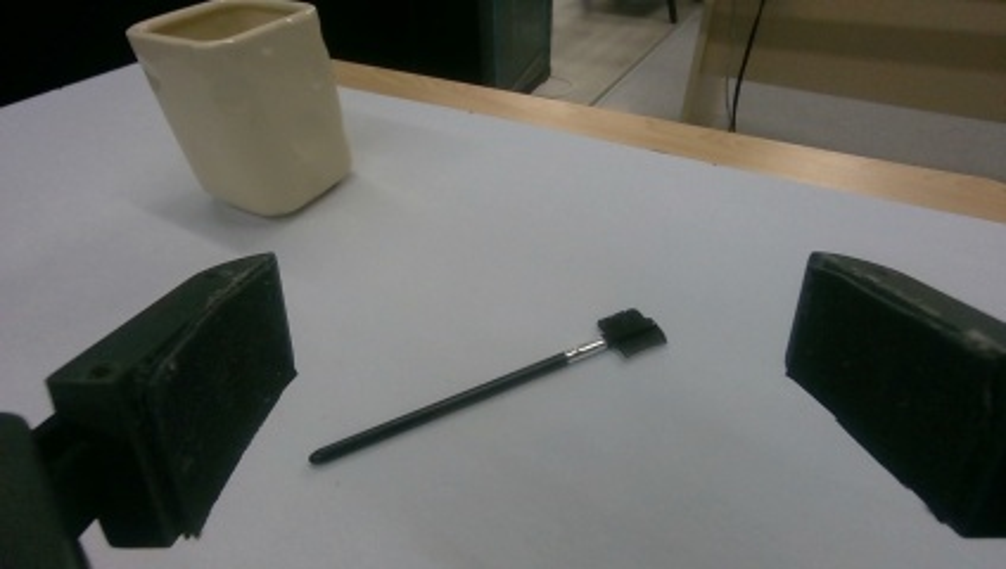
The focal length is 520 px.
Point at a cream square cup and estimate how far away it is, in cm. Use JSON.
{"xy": [245, 103], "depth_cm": 27.3}
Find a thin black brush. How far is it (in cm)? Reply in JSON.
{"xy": [487, 387], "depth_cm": 21.9}
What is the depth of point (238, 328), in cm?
7.7
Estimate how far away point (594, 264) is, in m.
0.282
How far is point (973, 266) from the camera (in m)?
0.266
